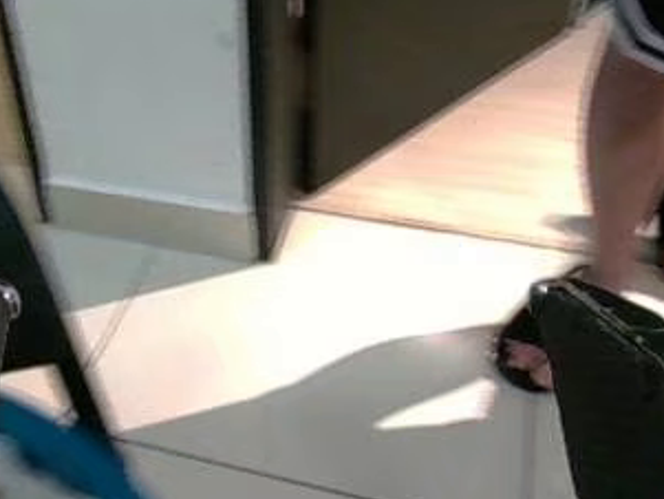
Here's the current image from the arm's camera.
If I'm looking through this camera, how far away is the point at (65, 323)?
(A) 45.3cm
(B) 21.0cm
A
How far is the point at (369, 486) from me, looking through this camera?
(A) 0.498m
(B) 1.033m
B
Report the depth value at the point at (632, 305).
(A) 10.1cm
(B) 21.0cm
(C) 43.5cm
A
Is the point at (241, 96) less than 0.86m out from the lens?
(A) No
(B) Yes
A
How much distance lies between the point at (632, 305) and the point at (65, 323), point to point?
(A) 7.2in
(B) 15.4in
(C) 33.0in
B
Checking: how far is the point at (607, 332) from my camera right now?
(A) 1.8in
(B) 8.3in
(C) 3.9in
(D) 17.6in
C
